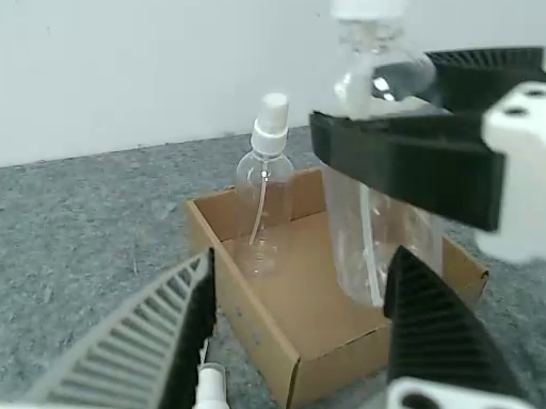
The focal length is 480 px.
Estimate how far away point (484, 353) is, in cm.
8.6
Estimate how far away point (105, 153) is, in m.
0.479
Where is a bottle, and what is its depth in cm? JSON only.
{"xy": [265, 172], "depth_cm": 31.7}
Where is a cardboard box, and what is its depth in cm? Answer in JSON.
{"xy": [312, 341], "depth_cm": 31.9}
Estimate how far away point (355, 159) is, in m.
0.135
